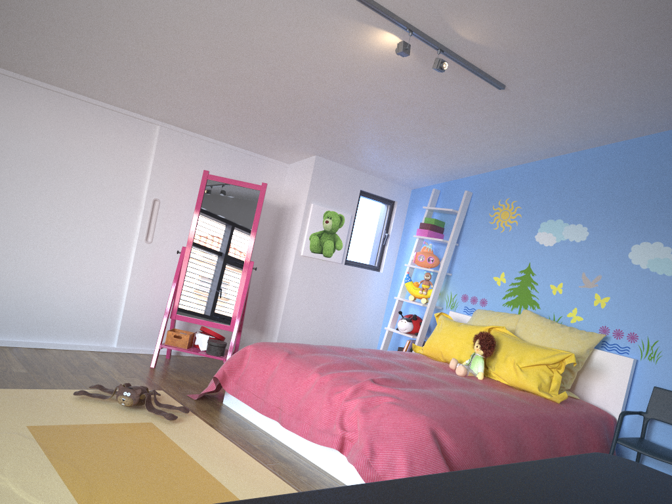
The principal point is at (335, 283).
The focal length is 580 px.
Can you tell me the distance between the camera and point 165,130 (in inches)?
171

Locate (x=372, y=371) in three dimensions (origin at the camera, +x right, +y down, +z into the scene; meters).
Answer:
(0.20, 0.49, 3.22)

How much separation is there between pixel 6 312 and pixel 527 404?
133 inches

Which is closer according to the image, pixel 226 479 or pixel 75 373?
pixel 226 479

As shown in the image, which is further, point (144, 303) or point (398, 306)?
point (398, 306)

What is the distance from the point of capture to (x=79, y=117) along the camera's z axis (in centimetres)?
397

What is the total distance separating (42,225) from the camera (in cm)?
394

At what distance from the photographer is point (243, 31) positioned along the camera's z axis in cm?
303

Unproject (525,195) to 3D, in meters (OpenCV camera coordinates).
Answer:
(1.53, -0.71, 4.68)

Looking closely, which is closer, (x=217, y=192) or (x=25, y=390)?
(x=25, y=390)

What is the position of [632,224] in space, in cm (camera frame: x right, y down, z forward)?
(205, -41, 403)

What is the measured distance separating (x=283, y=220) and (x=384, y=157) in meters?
1.01

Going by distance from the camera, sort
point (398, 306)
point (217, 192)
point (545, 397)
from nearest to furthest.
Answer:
point (545, 397) → point (217, 192) → point (398, 306)

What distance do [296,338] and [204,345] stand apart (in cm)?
95

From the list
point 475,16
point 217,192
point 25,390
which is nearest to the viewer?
point 475,16

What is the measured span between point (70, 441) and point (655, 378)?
3477 millimetres

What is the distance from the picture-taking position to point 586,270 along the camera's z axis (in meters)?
4.23

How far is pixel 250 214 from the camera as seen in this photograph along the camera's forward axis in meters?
4.36

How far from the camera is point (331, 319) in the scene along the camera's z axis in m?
5.24

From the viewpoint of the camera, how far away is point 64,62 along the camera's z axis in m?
3.49

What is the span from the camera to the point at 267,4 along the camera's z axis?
279cm

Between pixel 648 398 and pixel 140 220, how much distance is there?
3.77 m

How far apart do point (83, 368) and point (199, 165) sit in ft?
5.82
